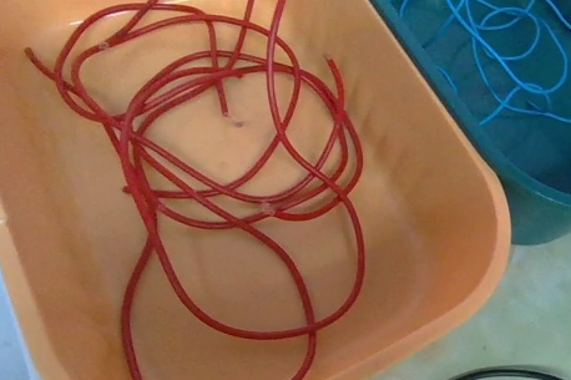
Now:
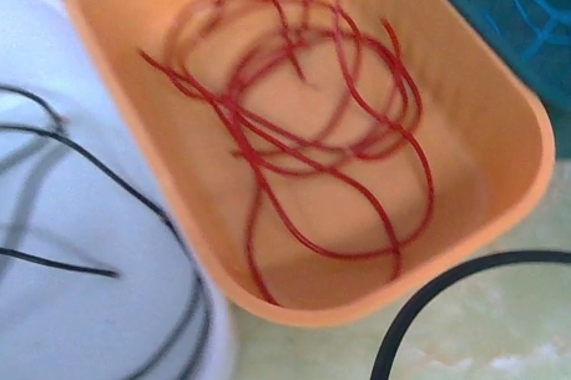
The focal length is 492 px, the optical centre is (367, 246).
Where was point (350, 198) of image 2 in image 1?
[264, 262]
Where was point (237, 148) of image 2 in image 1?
[126, 184]
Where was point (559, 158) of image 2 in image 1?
[514, 245]
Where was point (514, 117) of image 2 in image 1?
[466, 193]
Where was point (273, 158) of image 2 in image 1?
[174, 202]
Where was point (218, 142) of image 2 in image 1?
[109, 174]
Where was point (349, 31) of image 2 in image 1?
[289, 66]
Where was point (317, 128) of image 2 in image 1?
[234, 173]
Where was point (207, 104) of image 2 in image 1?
[99, 125]
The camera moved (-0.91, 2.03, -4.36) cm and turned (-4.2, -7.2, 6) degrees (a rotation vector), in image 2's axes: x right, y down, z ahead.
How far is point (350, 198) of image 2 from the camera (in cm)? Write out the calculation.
In image 1: (264, 262)
Lens distortion: small
Corrected for the turn = (264, 262) rotated by (4.2, 7.2, -6) degrees = (327, 233)
Parallax in y = 233 − 198 = 35 px
Pixels from centre = 233 − 246 = -13 px
Depth = (focal length × move down − pixels from centre × move ahead) ÷ parallax = (492 × 2.03 − (-13) × (-4.36)) ÷ 35 = (998.76 − 56.68) ÷ 35 = 942.08 ÷ 35 = 26.9 cm
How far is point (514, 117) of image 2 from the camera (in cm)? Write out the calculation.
In image 1: (466, 193)
Lens distortion: small
Corrected for the turn = (466, 193) rotated by (4.2, 7.2, -6) degrees = (525, 140)
Parallax in y = 140 − 117 = 23 px
Pixels from centre = 140 − 246 = -106 px
Depth = (focal length × move down − pixels from centre × move ahead) ÷ parallax = (492 × 2.03 − (-106) × (-4.36)) ÷ 23 = (998.76 − 462.16) ÷ 23 = 536.6 ÷ 23 = 23.3 cm
